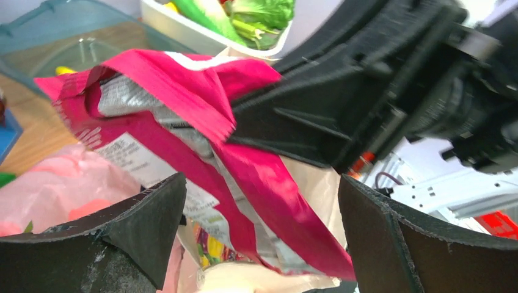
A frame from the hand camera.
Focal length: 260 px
- how far sideways is the pink bag near (128, 103) from the tool tip
a) left 63 mm b) right 63 mm
- a
- How far does the camera sit from the pink bag near (128, 103)?
a) 125 mm b) 703 mm c) 395 mm d) 222 mm
- a
